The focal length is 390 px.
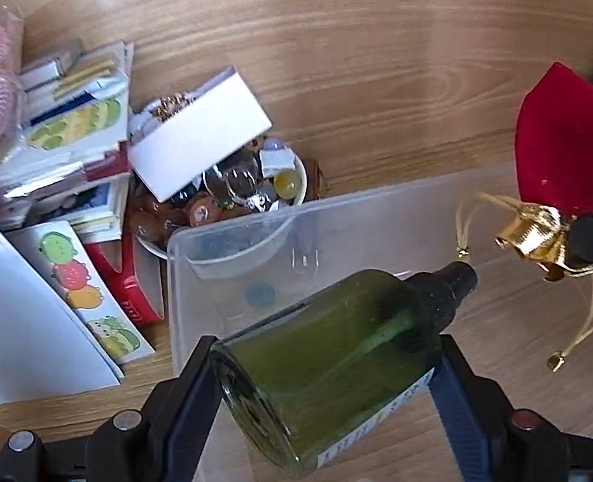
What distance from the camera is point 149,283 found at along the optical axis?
21.0 centimetres

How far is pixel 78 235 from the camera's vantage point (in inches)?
6.26

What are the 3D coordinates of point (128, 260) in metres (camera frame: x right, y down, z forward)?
(-0.089, 0.010, 0.195)

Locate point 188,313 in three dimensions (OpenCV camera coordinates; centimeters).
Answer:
(-4.6, 3.0, 16.0)

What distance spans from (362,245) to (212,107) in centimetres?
10.8

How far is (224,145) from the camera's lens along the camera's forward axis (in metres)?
0.190

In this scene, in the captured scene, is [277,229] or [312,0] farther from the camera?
[312,0]

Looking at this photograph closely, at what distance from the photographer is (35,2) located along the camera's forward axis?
15.8 cm

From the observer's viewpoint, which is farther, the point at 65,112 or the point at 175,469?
the point at 65,112

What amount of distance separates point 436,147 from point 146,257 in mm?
255

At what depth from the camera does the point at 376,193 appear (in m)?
0.184

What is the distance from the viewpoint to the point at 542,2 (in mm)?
240

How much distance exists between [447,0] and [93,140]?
0.252 m

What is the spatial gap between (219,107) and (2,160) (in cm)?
10.5

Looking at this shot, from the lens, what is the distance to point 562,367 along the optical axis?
18.3cm

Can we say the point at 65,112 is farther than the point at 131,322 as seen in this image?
No

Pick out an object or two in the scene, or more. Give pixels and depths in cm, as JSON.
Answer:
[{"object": "dark green spray bottle", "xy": [329, 355], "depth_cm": 8.5}, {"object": "pouch", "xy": [583, 145], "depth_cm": 11.0}]

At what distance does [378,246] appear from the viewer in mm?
216
